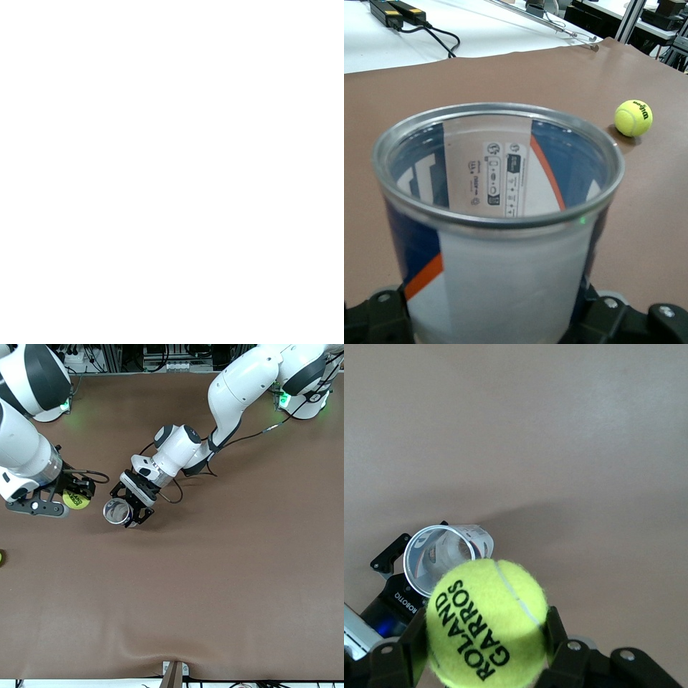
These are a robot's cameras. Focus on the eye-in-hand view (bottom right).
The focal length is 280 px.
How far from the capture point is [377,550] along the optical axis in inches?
19.57

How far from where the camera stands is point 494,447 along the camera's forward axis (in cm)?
45.5

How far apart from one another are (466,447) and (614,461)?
0.242 metres

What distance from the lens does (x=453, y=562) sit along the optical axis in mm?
379

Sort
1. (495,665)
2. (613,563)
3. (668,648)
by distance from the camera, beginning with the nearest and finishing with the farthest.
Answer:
(495,665), (613,563), (668,648)

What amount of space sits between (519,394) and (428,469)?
0.194 m

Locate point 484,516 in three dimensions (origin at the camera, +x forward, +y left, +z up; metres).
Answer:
(0.480, 0.054, -0.001)

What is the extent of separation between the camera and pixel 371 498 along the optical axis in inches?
18.76

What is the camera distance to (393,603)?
0.308 m

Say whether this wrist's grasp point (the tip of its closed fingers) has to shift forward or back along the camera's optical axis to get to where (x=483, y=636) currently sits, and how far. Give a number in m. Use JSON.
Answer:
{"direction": "back", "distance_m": 0.045}

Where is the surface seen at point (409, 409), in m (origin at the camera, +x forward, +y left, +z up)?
(0.444, 0.175, 0.173)

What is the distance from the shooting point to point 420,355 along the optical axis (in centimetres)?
42.6

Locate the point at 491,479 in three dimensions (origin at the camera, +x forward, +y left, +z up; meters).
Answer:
(0.466, 0.042, 0.061)

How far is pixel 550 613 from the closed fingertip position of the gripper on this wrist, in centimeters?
4.1

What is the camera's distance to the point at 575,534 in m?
0.483

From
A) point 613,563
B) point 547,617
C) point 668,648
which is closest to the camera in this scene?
point 547,617

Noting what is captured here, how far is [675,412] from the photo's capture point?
0.439 meters

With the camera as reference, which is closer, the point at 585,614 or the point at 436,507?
the point at 436,507

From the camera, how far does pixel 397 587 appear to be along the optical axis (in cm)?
31.8

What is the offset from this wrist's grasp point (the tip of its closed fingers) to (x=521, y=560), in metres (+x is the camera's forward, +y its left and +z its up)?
(0.333, -0.026, -0.019)

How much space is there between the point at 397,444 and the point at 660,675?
0.471 m

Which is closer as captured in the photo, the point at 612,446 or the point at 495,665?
the point at 495,665

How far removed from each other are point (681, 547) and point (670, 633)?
6.65 inches

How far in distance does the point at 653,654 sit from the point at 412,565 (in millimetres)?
489

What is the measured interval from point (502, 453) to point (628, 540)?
0.862ft

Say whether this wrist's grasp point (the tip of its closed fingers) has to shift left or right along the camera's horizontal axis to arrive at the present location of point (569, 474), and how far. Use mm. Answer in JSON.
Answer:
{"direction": "right", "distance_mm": 104}
